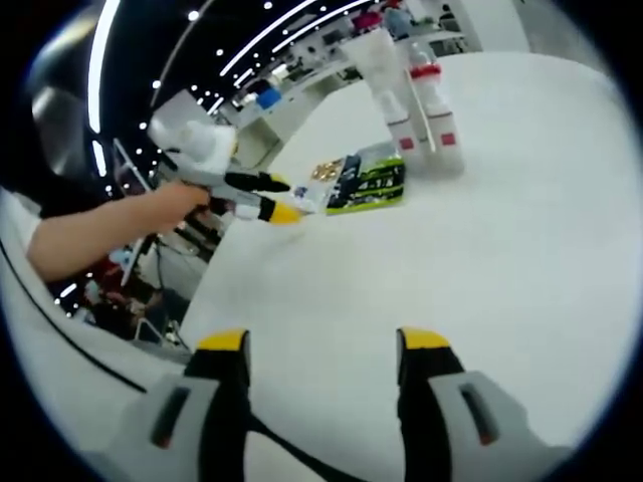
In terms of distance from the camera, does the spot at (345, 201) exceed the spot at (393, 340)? yes
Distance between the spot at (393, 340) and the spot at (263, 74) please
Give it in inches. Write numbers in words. two hundred twenty-five inches
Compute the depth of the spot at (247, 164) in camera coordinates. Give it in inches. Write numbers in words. one hundred thirty-one inches
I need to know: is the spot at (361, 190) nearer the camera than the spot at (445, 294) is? no
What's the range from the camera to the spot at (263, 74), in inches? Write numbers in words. one hundred fifty-one inches
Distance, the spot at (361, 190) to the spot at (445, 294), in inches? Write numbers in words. seven inches
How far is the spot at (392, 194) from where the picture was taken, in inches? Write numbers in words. ten inches
